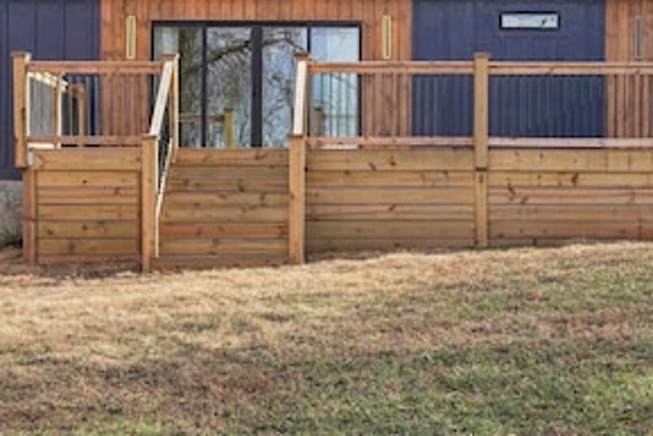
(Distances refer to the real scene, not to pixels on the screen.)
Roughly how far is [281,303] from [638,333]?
7.40ft

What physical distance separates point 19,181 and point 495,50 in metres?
5.77

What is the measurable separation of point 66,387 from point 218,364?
0.73 meters

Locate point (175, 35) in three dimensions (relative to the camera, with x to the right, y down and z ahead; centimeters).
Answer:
(-179, -217, 1199)

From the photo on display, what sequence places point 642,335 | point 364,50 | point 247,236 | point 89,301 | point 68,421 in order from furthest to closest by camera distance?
point 364,50
point 247,236
point 89,301
point 642,335
point 68,421

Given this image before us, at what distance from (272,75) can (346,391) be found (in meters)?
8.08

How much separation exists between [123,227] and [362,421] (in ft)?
18.4

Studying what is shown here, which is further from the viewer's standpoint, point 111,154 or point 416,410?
point 111,154

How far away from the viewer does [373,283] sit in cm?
685

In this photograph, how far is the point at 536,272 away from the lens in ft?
22.2

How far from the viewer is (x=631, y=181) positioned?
9221 mm

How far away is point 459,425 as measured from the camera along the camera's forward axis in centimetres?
390

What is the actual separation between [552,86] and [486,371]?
761 cm

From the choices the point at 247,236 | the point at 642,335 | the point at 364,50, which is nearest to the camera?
the point at 642,335

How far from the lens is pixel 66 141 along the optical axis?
9.06 meters

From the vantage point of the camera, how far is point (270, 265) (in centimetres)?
857

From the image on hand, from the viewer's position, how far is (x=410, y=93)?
11.6m

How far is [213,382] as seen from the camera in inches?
182

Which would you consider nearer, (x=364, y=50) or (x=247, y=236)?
(x=247, y=236)

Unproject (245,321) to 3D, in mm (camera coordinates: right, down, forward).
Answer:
(-465, 598, 5809)

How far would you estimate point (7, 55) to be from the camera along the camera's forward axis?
464 inches

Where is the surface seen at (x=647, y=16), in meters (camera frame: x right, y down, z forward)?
(3.75, -2.35, 11.65)

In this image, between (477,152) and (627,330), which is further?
(477,152)
